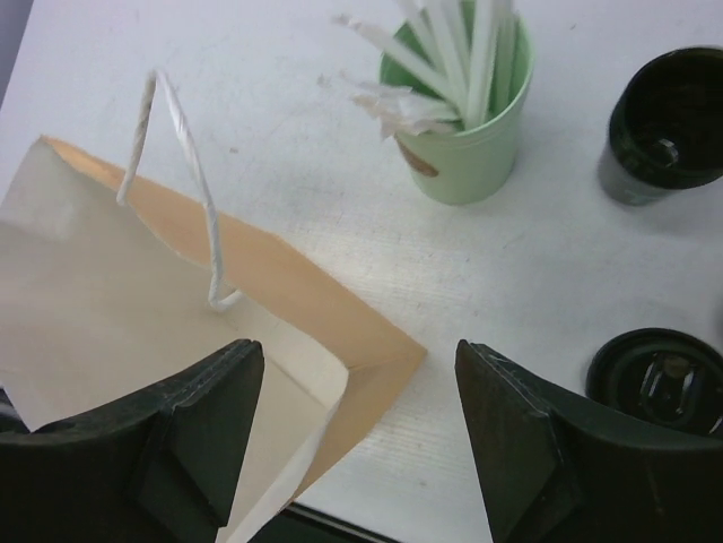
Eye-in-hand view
The 3D distance between the spot at pixel [136, 428] and the spot at pixel [346, 269] comes to 39.5 cm.
In terms of distance to the camera, between the spot at pixel [136, 428] and the spot at pixel [713, 226] the larger belongs to the spot at pixel [713, 226].
Comparing the spot at pixel [452, 188] with the spot at pixel [346, 269], the object at greater depth is the spot at pixel [346, 269].
The picture puts the spot at pixel [601, 102] at a depth of 42.2 cm.
From where the picture was taken, the spot at pixel [593, 198] is about 41.2 cm away.
From the lens, the spot at pixel [414, 407] is about 42.6 cm away.
A straight line from the spot at pixel [593, 198] to the spot at pixel [713, 226] would be 9.9 cm long.
